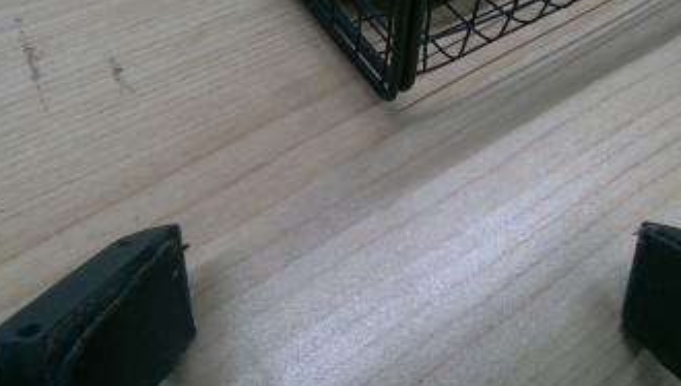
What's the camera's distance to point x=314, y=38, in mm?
136

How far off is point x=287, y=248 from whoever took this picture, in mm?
103

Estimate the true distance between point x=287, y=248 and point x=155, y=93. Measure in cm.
6.1

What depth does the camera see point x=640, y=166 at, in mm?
110

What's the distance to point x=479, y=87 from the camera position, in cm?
12.5

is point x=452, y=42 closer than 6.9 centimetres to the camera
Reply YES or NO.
NO

